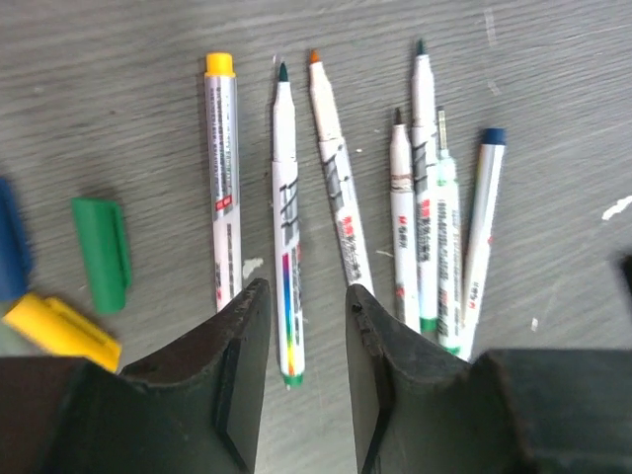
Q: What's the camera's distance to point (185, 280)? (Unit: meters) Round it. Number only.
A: 0.17
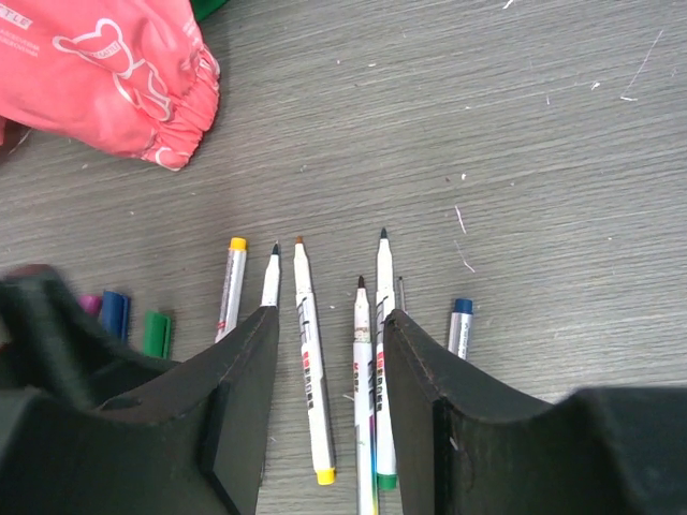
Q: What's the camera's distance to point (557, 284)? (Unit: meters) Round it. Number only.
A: 0.24
